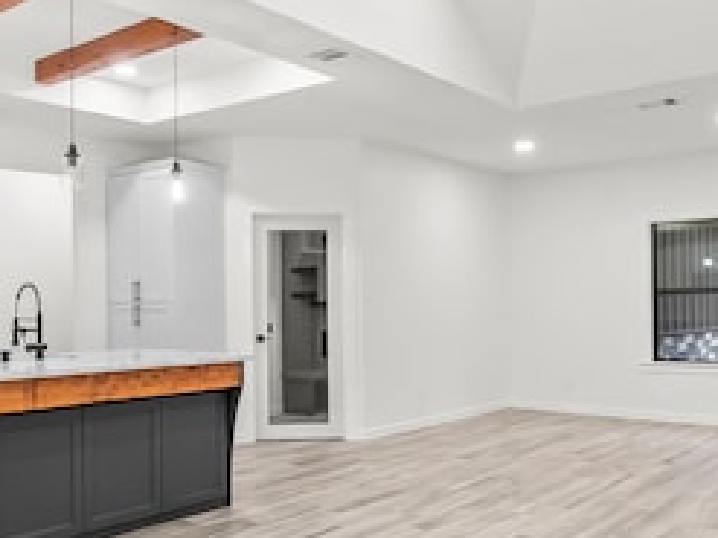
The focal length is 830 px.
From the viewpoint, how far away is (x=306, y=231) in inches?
312

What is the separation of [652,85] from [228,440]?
12.4 ft

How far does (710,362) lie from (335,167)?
4.21 meters

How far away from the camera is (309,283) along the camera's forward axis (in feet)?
27.3

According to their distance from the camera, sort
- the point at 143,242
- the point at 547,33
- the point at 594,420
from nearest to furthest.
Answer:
1. the point at 547,33
2. the point at 143,242
3. the point at 594,420

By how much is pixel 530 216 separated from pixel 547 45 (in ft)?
12.1

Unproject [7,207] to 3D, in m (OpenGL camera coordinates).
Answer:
(-3.63, 0.62, -8.35)

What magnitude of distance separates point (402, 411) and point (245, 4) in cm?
478

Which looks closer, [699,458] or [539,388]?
[699,458]

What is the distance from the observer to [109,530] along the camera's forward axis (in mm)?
4246

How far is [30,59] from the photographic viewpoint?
6114mm

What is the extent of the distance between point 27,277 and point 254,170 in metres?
2.81

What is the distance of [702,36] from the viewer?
558 centimetres

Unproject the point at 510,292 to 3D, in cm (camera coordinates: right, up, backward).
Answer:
(171, -29, -972)

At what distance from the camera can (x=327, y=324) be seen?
8.09 m

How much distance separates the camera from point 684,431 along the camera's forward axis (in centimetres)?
787

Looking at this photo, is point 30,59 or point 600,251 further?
point 600,251

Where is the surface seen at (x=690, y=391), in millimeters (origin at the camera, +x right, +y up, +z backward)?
(3275, -1236, -8480)

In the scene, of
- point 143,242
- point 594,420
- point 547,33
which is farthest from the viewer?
point 594,420

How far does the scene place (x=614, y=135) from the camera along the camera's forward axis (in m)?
7.70

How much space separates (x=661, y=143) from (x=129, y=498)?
606cm

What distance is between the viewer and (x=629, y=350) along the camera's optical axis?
29.0 ft
